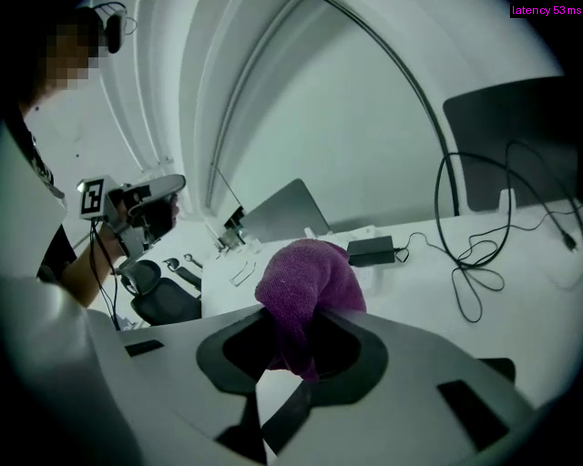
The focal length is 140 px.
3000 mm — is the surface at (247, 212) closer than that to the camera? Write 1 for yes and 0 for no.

1

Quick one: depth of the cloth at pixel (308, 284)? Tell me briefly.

Approximately 87 mm.

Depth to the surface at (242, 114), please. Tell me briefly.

Approximately 735 mm.

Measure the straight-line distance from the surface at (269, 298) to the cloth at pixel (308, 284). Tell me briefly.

About 27 mm, straight-line.

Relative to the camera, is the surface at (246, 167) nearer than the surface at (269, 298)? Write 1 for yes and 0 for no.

0

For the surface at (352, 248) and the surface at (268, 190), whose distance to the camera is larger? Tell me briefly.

It would be the surface at (268, 190).

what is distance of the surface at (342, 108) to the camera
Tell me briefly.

About 424 mm.

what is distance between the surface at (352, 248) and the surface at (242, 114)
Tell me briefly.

Around 1073 mm, point to point.

